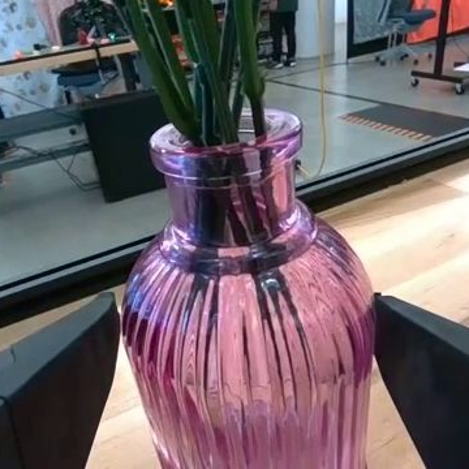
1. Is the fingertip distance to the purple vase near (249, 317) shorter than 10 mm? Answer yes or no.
no
